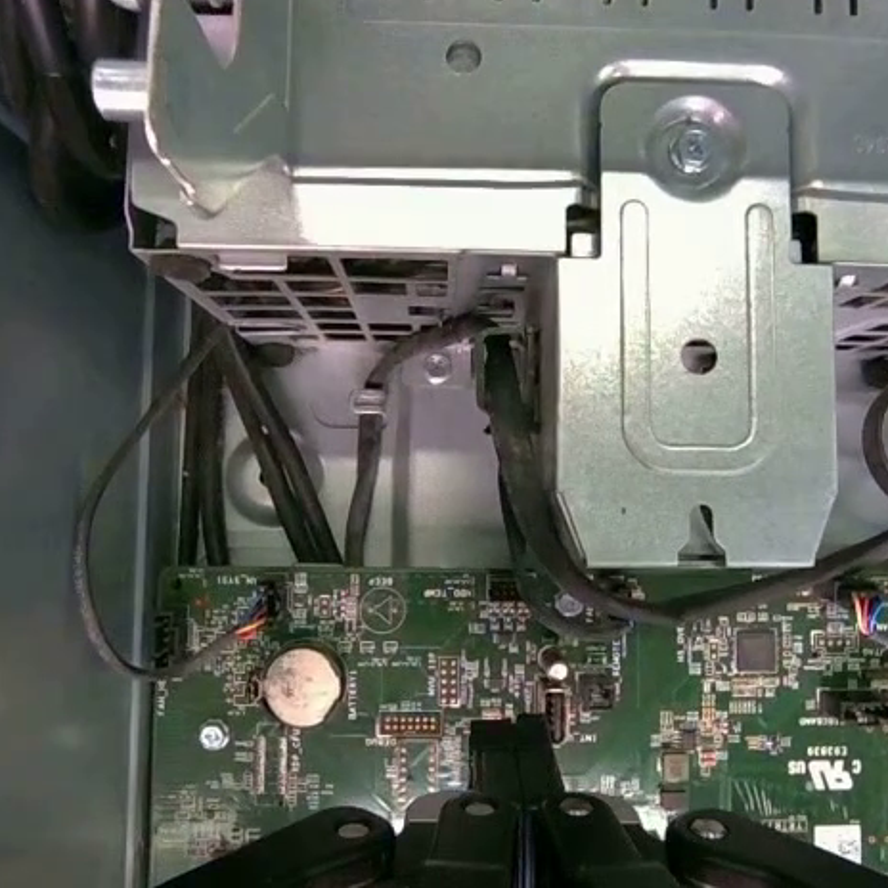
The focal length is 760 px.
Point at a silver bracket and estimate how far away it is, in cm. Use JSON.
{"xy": [689, 353], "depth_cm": 13.0}
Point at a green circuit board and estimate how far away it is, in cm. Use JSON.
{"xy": [762, 714], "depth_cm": 20.7}
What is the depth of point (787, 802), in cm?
20.5
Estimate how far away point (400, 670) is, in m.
0.204
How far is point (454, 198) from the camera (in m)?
0.131
